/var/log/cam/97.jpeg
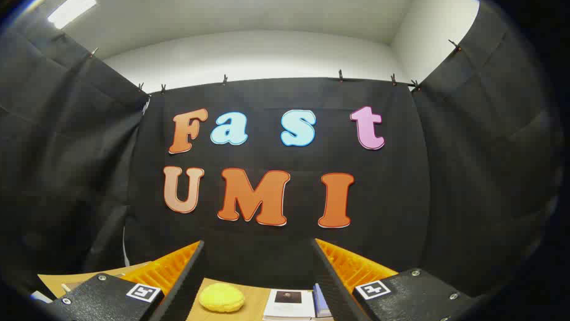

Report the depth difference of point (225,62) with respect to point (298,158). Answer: about 31.4 inches
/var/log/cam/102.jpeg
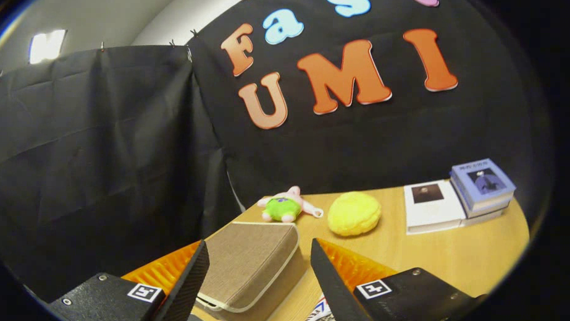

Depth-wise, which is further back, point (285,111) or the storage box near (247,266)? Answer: point (285,111)
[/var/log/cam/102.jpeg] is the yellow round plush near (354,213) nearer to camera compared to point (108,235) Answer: yes
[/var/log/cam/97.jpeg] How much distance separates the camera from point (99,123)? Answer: about 33.7 inches
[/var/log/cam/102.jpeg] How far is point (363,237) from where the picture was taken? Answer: about 19.7 inches
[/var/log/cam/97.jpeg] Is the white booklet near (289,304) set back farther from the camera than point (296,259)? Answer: no
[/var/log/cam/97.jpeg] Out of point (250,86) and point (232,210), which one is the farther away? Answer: point (250,86)
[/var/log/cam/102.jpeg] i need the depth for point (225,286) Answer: about 10.0 inches
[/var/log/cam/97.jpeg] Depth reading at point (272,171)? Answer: about 41.0 inches
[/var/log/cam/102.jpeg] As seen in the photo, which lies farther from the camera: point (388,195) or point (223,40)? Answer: point (223,40)
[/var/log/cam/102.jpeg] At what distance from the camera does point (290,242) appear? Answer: about 15.1 inches
